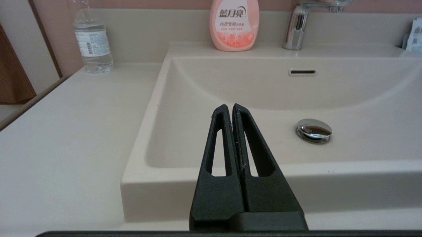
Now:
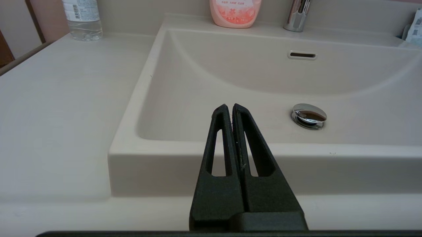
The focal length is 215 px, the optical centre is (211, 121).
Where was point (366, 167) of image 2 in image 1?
[365, 183]
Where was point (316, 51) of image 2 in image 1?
[316, 67]
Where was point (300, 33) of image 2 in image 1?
[299, 51]
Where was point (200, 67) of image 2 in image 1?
[204, 91]
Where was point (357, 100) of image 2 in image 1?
[362, 112]
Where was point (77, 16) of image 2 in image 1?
[90, 52]
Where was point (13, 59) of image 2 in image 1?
[34, 95]
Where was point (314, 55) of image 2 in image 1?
[314, 71]
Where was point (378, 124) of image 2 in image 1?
[385, 135]
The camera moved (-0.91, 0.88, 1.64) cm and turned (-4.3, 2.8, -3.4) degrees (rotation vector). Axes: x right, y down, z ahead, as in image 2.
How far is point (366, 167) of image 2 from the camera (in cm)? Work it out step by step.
In image 1: (365, 183)
Lens distortion: small
With the camera's turn undone = (365, 183) rotated by (4.3, -2.8, 3.4) degrees = (344, 172)
Disparity in x = 344 - 366 = -22 px
Pixels from centre = 344 - 211 = 133 px
Depth = (focal length * move right - pixels from centre * move ahead) / disparity = (215 * (-0.91) - 133 * 1.64) / (-22) = (-195.65 - 218.12) / (-22) = -413.77 / (-22) = 18.8 cm
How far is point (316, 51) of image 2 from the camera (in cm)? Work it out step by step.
In image 1: (316, 67)
Lens distortion: small
With the camera's turn undone = (316, 67) rotated by (4.3, -2.8, 3.4) degrees = (309, 57)
Disparity in x = 309 - 316 = -7 px, too small to triangulate
Depth by eye: about 47.7 cm
